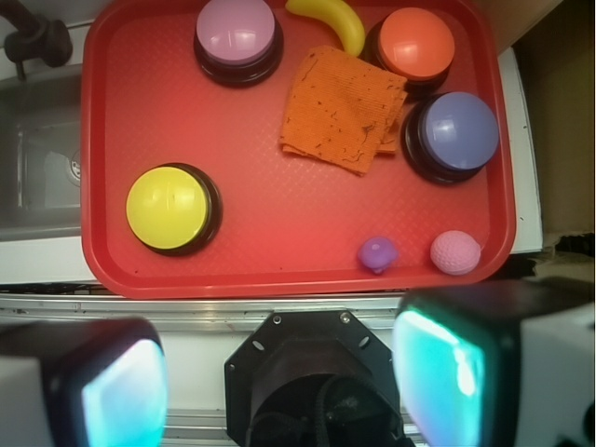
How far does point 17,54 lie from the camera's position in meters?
0.277

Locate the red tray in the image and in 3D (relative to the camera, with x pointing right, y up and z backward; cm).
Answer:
(93, 139), at (-18.1, 8.5, -28.4)

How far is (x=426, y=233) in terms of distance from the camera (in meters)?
0.292

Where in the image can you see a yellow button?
(167,206)

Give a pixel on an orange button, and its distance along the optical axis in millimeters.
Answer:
(416, 42), 266 millimeters

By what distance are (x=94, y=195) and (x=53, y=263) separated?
0.082 meters

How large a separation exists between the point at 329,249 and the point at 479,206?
0.155 meters

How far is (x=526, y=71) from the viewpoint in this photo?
11.77 inches

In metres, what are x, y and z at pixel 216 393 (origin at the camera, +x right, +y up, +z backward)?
(-0.063, -0.156, -0.283)

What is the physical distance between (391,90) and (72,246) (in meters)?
0.333

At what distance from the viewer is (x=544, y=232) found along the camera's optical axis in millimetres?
300

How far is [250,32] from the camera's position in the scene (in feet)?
0.878

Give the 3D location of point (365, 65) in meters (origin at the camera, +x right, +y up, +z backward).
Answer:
(0.074, 0.147, -0.271)

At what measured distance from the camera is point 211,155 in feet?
0.961

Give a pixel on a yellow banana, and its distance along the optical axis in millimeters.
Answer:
(331,19), 283 millimeters

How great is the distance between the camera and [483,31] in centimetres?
28.7

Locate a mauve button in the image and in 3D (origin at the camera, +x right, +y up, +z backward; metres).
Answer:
(238, 30), at (-0.040, 0.177, -0.267)

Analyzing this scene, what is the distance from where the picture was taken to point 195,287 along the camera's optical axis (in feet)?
0.912

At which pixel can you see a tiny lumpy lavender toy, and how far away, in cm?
[379, 251], 26.9 cm

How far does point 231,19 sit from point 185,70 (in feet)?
0.215
